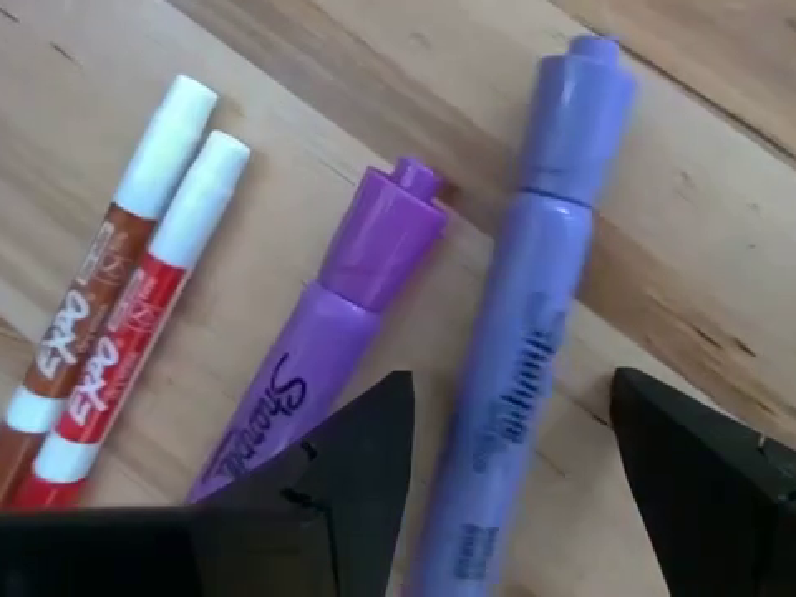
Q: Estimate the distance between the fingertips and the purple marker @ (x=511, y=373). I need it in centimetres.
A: About 1.4 cm.
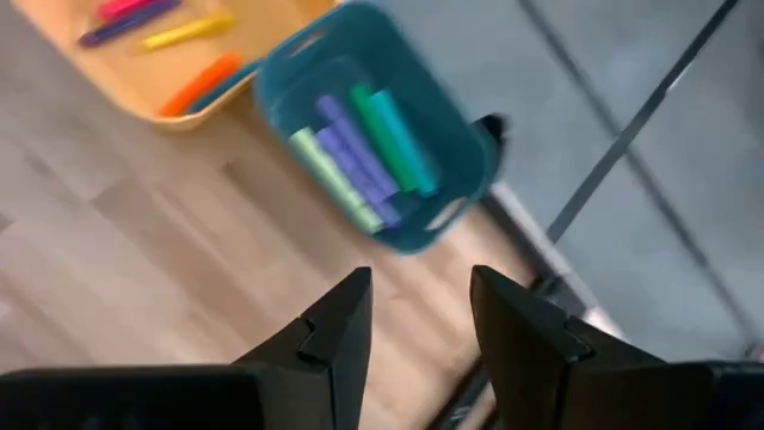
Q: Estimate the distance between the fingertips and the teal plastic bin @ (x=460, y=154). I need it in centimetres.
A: About 30.2 cm.
